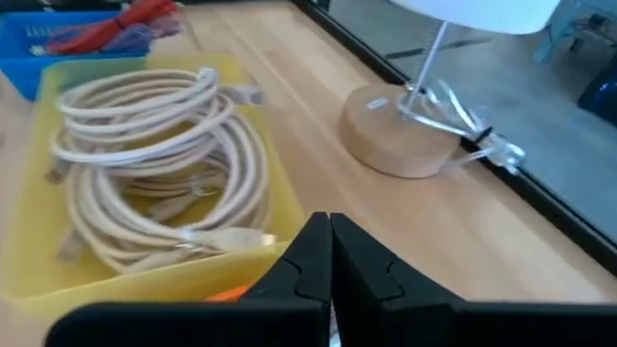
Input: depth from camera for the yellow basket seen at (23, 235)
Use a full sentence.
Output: The estimated depth of the yellow basket seen at (23, 235) from the camera is 0.223 meters.
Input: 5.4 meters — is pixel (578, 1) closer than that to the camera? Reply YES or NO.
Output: YES.
